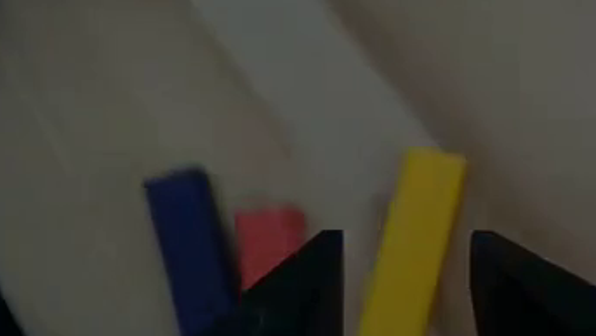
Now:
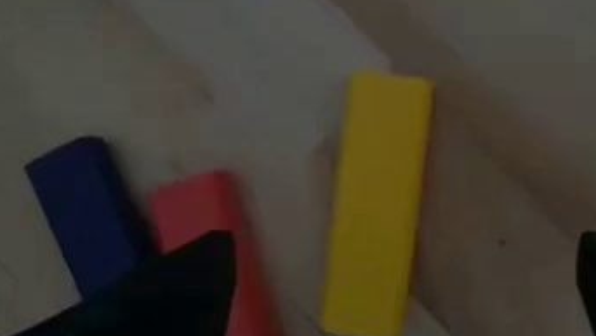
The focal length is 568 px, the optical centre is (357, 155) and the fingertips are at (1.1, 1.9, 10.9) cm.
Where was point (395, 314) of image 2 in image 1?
[418, 334]
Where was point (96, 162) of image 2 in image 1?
[197, 189]
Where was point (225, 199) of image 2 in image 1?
[293, 229]
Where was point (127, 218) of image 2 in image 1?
[216, 236]
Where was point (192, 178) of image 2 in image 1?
[269, 210]
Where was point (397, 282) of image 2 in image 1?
[420, 311]
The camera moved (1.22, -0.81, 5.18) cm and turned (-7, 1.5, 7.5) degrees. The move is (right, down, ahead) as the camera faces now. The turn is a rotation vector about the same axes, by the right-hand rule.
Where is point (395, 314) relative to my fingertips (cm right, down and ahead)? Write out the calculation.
Same point in image 1: (418, 334)
Lens distortion: small
Without the rotation = (418, 334) rotated by (7, -1.5, -7.5) degrees = (419, 252)
Parallax in y = 252 - 314 = -62 px
Pixels from centre = 252 - 155 = 97 px
Depth = (focal length · move down - pixels from centre · move ahead) / parallax = (568 · (-0.81) - 97 · 5.18) / (-62) = (-460.08 - 502.46) / (-62) = -962.54 / (-62) = 15.5 cm
Right of the camera = (x - centre x) · depth / focal length = (395 - 357) · 15.5 / 568 = 1.0 cm
Down from the camera = (y - centre y) · depth / focal length = (314 - 155) · 15.5 / 568 = 4.3 cm
Offset = (right, down, depth) - fingertips = (1.0, 4.3, 15.5) - (1.1, 1.9, 10.9) = (-0.1, 2.4, 4.6) cm
Is that point where the fingertips would close? no
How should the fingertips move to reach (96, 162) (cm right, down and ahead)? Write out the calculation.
Same point in image 1: (197, 189)
Lens distortion: small
Without the rotation = (197, 189) rotated by (7, -1.5, -7.5) degrees = (183, 141)
Parallax in x = 183 - 96 = 87 px
Pixels from centre = 183 - 357 = -174 px
Depth = (focal length · move right - pixels from centre · move ahead) / parallax = (568 · 1.22 - (-174) · 5.18) / 87 = (692.96 - (-901.32)) / 87 = 1594.28 / 87 = 18.3 cm
Right of the camera = (x - centre x) · depth / focal length = (96 - 357) · 18.3 / 568 = -8.4 cm
Down from the camera = (y - centre y) · depth / focal length = (162 - 155) · 18.3 / 568 = 0.2 cm
Offset = (right, down, depth) - fingertips = (-8.4, 0.2, 18.3) - (1.1, 1.9, 10.9) = (-9.5, -1.7, 7.4) cm
Is that point where the fingertips would close? no
